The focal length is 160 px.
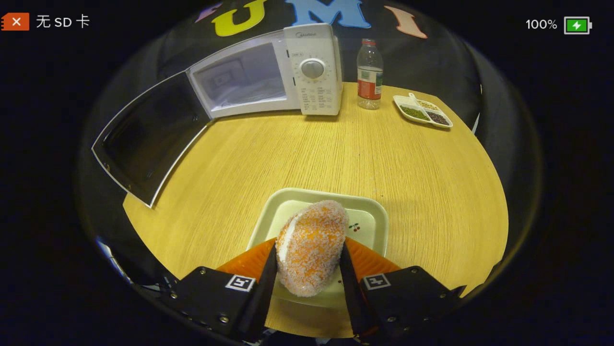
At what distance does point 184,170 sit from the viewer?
275mm

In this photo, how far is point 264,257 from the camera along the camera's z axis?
0.335 feet

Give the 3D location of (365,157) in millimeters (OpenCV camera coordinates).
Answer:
(87, -33, 223)

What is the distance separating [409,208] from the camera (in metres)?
0.161

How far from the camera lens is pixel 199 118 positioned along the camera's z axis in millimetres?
345

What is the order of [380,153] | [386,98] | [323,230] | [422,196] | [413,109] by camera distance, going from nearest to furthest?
[323,230], [422,196], [380,153], [413,109], [386,98]

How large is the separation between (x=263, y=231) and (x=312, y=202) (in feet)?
0.239

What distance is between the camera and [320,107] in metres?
0.268

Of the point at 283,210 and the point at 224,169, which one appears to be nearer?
the point at 283,210

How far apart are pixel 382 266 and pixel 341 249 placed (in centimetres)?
4.3

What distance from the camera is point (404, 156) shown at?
8.35 inches

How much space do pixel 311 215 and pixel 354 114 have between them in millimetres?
278

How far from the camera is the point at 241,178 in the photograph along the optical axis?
0.232 metres

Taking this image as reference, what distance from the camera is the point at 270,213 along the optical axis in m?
0.180

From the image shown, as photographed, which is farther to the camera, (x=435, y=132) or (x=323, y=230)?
(x=435, y=132)

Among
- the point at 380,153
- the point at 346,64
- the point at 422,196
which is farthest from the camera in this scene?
the point at 346,64

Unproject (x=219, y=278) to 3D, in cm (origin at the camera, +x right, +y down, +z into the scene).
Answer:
(-5.1, 6.7, 5.9)

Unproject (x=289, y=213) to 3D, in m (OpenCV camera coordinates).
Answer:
(-0.022, 0.051, 0.183)

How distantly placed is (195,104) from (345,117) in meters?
0.414

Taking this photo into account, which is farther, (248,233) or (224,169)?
(224,169)

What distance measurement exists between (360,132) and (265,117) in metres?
0.228

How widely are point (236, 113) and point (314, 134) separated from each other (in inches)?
9.43

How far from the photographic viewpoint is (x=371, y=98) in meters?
0.283
